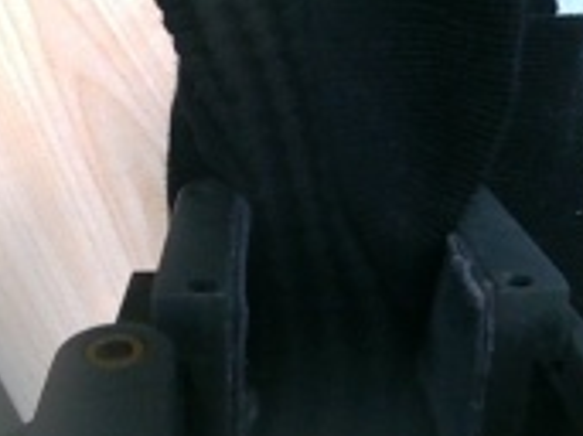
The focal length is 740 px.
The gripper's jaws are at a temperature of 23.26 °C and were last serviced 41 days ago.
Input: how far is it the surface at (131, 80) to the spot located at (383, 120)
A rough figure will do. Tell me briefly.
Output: Looks like 6 inches.
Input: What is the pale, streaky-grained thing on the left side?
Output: It is a light wood or wood-look surface.
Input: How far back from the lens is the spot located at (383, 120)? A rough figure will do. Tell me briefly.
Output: About 4 inches.
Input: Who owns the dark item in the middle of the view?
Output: The photo can't tell.
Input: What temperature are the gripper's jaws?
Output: 23.26 °C
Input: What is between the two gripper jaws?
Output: A dark, ribbed piece of fabric is between the jaws.
